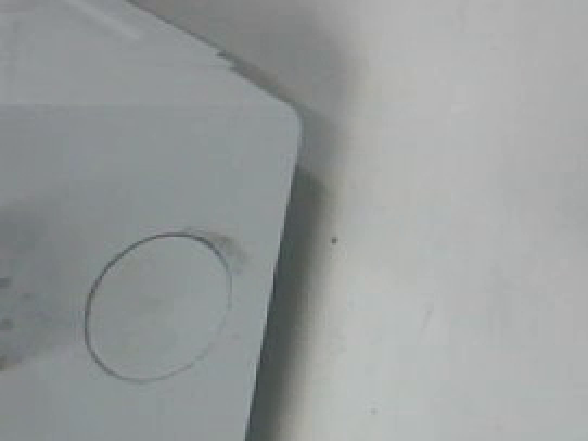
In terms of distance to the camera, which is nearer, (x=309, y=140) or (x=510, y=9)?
(x=510, y=9)

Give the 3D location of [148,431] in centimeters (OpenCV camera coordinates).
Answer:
(-3.3, 4.9, 24.8)

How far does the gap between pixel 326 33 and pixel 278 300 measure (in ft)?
0.224

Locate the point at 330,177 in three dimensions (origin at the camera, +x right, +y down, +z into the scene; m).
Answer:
(0.009, -0.010, 0.262)

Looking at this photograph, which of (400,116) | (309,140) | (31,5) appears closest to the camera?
(400,116)

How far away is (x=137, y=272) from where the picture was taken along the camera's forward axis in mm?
230

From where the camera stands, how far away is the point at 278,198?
24.4 centimetres

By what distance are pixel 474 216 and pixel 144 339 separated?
0.075m

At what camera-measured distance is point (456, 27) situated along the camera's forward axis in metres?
0.225

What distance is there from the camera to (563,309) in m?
0.202

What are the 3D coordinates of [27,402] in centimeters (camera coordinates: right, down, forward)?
(-5.7, 3.9, 22.7)

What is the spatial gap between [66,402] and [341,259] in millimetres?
73

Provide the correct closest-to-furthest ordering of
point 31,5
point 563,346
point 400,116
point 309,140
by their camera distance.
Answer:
point 563,346
point 400,116
point 309,140
point 31,5

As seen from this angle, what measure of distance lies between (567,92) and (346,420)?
0.096m

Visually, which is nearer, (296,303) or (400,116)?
(400,116)

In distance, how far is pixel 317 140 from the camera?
0.266 meters

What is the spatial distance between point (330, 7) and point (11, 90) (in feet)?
0.274

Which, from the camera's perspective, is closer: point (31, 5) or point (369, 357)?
point (369, 357)

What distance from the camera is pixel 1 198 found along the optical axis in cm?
20.8

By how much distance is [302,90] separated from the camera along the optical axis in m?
0.272

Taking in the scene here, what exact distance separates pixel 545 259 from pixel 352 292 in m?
0.059

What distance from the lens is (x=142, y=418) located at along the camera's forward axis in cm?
24.6

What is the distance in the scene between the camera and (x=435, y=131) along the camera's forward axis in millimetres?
231
